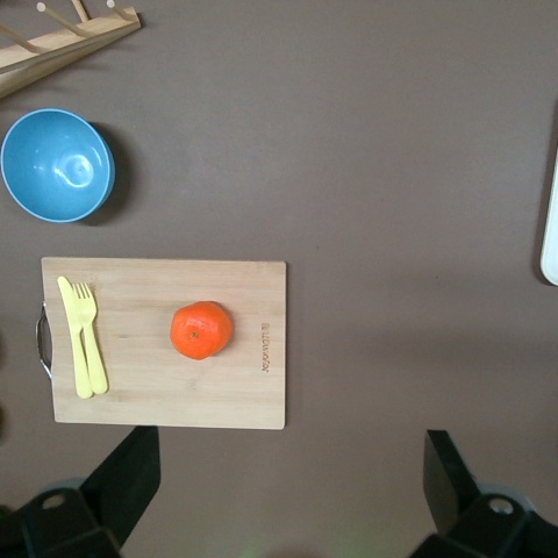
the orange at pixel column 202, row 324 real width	7.8 centimetres.
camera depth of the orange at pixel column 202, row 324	55.8 centimetres.
